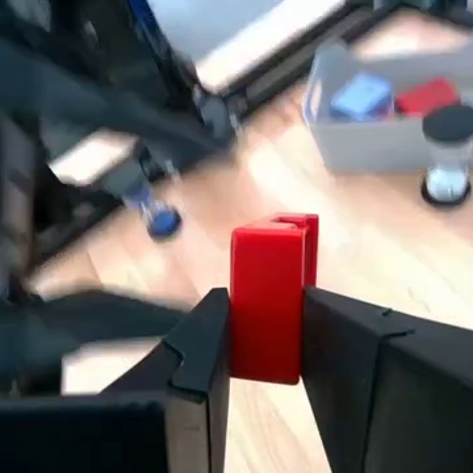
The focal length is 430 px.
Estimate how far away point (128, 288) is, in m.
0.514
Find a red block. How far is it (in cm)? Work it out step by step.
Pixel: (275, 243)
Edge pixels: (230, 296), (303, 299)
Span in the image = √((303 − 230)² + (299 − 296)²) = 73 px
True span ≈ 1.6 cm
Distance from the camera = focal length × true span / span in the image = 430 × 1.6 / 73 = 9.4 cm
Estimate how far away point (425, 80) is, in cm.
50.8
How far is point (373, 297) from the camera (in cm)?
40.4
